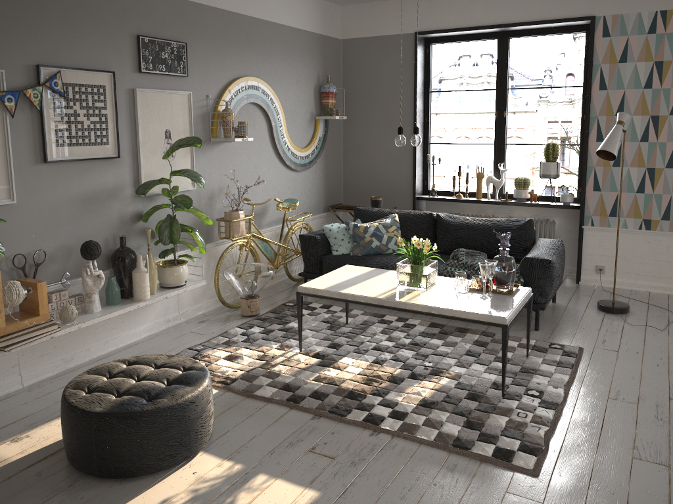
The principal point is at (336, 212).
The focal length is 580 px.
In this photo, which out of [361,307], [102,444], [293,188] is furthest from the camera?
[293,188]

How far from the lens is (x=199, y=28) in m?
4.83

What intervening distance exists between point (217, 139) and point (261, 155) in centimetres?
76

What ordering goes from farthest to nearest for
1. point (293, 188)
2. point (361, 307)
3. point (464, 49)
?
point (464, 49) > point (293, 188) > point (361, 307)

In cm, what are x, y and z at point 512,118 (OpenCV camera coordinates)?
(1090, -583, 3603)

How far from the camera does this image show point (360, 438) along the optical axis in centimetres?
302

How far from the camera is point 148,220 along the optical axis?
4.48 m

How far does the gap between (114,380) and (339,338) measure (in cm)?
184

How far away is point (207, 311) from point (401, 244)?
81.4 inches

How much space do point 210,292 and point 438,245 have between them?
2132mm

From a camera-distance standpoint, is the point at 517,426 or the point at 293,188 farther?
the point at 293,188

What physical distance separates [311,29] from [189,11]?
1874 millimetres

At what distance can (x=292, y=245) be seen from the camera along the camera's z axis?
247 inches

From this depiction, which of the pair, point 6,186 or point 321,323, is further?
point 321,323

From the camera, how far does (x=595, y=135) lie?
5.68 metres

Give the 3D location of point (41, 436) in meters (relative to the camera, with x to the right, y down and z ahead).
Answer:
(-1.55, 1.19, 3.07)

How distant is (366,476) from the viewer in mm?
2692

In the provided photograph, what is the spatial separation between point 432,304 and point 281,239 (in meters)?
2.41

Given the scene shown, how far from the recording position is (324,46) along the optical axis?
21.6 feet

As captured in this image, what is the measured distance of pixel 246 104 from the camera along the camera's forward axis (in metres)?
5.43

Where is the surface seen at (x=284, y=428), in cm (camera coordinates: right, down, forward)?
(-28, 116, 313)

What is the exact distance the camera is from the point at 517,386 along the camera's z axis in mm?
3545

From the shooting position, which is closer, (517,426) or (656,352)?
(517,426)
